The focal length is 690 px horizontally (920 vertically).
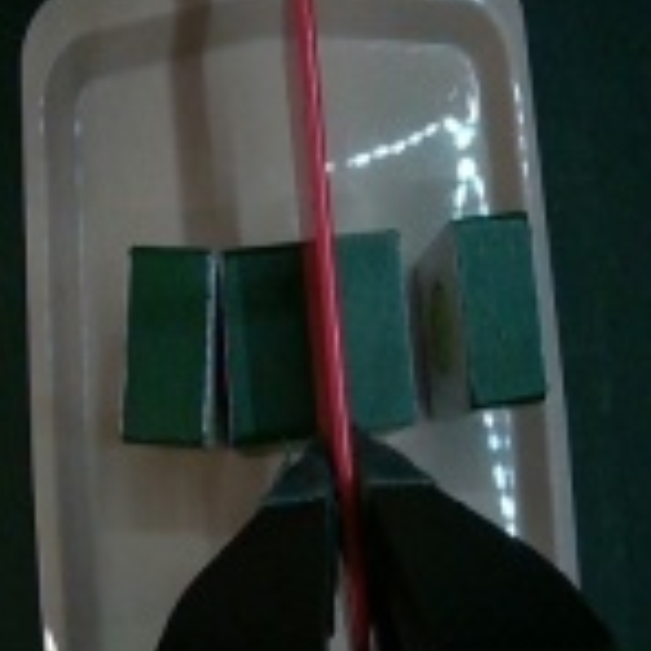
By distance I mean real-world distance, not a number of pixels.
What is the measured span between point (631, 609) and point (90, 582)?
0.542 feet

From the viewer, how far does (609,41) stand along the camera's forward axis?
0.787 feet

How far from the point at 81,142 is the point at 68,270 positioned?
0.032 metres

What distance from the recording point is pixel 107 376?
21.0cm

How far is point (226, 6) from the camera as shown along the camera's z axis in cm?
21.9

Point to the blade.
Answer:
(305, 103)

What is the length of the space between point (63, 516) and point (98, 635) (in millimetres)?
29

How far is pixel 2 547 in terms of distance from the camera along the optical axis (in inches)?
7.88

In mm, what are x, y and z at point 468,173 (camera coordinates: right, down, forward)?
(46, -36, 226)

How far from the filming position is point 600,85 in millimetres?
237

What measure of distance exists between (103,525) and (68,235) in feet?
0.220

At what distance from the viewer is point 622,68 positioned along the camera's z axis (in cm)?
23.9

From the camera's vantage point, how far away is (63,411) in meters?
0.200

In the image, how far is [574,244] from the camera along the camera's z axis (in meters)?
0.227

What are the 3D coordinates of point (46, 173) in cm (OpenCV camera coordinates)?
(-8.3, -3.4, 20.8)
